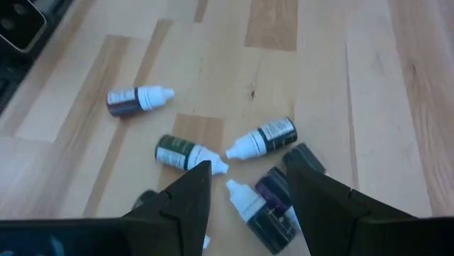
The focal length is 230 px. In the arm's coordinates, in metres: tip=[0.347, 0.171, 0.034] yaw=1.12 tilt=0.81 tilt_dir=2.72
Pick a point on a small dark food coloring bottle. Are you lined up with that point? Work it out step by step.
Small dark food coloring bottle: at (272, 227)
Where the gripper would land if it went straight down: (246, 186)
Gap right in the picture ≈ 0.014 m
Gap up in the picture ≈ -0.023 m
Picture right, in the arm's axes = (cos(yaw), sin(yaw)) = (cos(1.12), sin(1.12)) = (0.436, 0.900)
Picture up, in the arm's axes = (-sin(yaw), cos(yaw)) = (-0.900, 0.436)
Move = gap right × picture right + gap up × picture up = 0.014 × (0.436, 0.900) + (-0.023) × (-0.900, 0.436) = (0.027, 0.003) m
Target = tip + move = (0.347, 0.171) + (0.027, 0.003) = (0.374, 0.174) m
Distance to move = √(0.027² + 0.003²) = 0.027 m
Lined up (within 0.02 m)? 0.027 ≥ 0.02, so no
